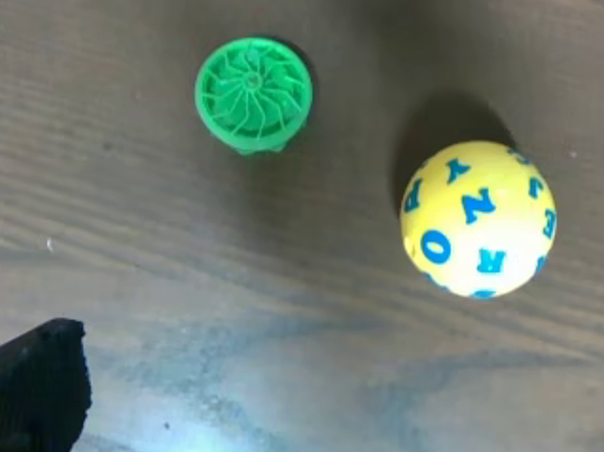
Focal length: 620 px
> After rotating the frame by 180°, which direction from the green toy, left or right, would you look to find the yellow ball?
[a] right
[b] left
[b]
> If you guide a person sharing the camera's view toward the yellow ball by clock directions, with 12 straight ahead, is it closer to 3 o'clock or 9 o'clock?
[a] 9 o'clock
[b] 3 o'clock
[b]
